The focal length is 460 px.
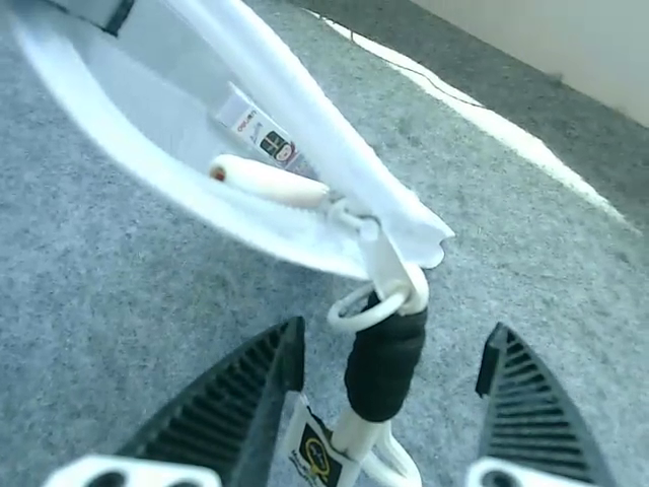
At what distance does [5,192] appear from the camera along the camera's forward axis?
27.1 centimetres

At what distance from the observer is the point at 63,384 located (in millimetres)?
204

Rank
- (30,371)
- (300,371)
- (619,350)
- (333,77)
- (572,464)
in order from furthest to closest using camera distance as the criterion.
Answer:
(333,77), (619,350), (30,371), (300,371), (572,464)

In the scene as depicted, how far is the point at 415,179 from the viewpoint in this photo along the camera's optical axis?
1.011 feet

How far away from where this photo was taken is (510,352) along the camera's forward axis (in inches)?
4.35

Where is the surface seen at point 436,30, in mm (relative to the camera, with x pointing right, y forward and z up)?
(96, 442, 205)

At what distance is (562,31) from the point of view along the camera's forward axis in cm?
38.4

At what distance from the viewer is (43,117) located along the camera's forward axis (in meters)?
0.316

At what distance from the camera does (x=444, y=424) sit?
0.676ft

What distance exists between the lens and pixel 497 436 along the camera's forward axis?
0.085m

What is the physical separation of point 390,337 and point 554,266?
20.2 centimetres

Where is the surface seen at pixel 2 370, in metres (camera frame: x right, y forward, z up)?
(-0.150, 0.205, -0.057)

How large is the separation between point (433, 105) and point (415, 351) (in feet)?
0.969

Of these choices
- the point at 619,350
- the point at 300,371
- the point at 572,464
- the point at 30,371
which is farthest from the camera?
the point at 619,350

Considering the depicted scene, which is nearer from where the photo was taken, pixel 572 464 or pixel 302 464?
pixel 572 464

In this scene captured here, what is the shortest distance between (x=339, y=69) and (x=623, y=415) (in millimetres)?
314

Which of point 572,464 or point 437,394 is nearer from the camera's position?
point 572,464

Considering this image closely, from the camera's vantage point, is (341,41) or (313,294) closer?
(313,294)

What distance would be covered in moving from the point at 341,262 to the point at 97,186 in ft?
0.789

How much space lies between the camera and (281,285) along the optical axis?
245 millimetres

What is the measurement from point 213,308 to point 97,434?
7.3cm

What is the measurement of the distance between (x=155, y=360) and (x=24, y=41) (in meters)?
0.149

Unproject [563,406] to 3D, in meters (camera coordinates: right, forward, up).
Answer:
(0.045, 0.091, -0.032)
